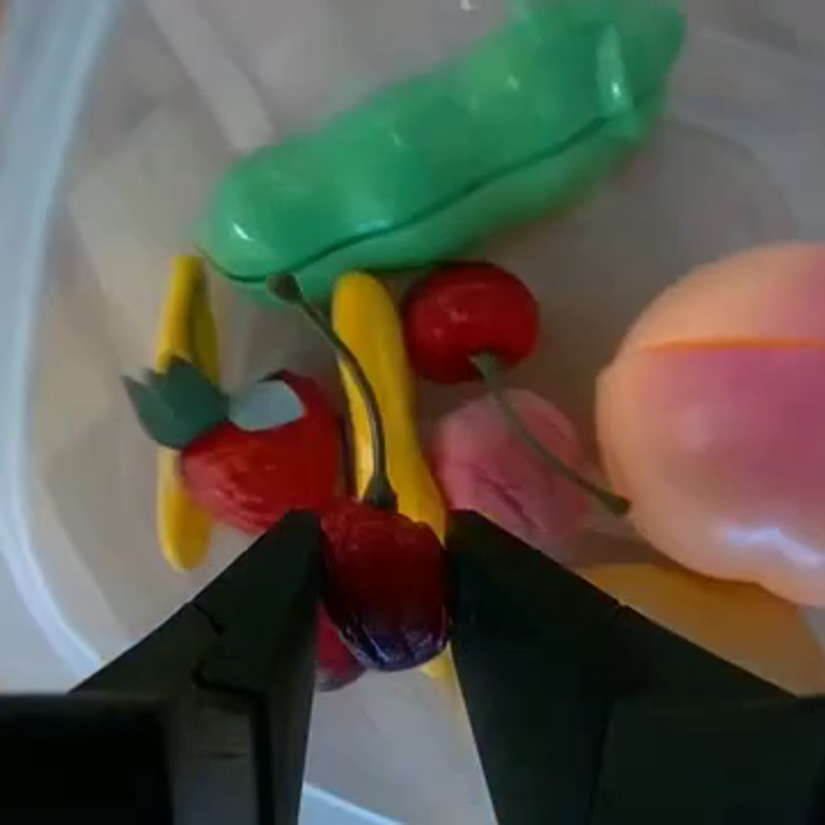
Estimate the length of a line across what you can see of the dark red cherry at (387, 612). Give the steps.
True size: about 2.1 cm
Endpoints: (382, 509), (391, 669)
Apparent size = sqrt((391 - 382)^2 + (669 - 509)^2) = 160 px
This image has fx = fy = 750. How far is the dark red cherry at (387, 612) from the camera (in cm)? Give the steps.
Distance = focal length * true size / apparent size = 750 * 2.1 / 160 = 9.8 cm
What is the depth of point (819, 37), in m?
0.126
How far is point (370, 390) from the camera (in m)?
0.120
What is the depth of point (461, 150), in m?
0.116
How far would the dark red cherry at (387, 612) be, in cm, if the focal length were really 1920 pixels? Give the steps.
Distance = focal length * true size / apparent size = 1920 * 2.1 / 160 = 25.2 cm
